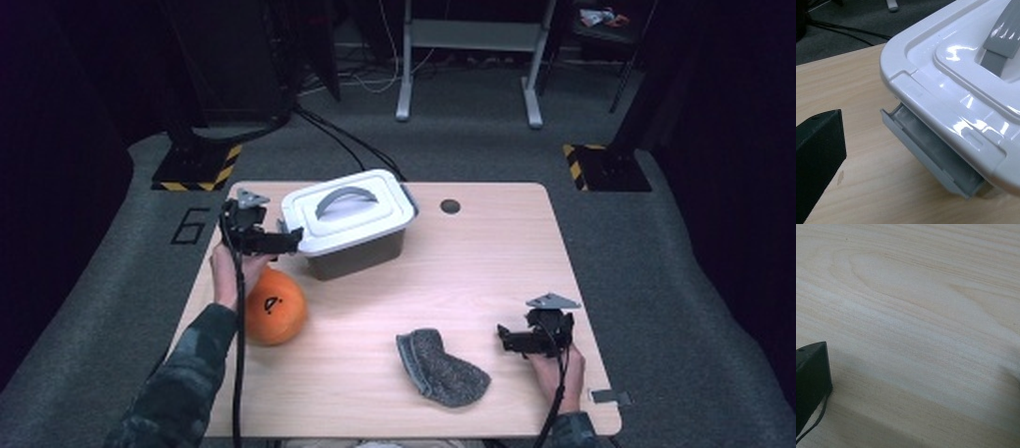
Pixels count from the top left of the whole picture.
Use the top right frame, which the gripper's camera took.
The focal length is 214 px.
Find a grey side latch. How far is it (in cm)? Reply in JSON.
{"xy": [932, 152], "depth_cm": 14.7}
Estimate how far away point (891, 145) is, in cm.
27.1
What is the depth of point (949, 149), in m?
0.147
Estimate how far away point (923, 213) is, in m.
0.225
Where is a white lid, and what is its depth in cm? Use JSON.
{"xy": [1016, 87], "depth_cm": 15.1}
